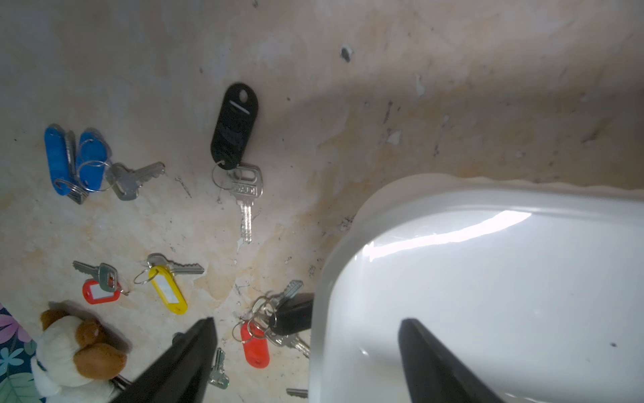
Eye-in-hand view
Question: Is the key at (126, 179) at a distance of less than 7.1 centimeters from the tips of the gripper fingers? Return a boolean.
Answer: False

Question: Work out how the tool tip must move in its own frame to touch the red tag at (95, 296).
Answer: 22.3 centimeters left, then 9.5 centimeters down, then 10.1 centimeters forward

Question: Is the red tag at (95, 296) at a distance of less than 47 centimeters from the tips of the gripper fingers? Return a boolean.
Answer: True

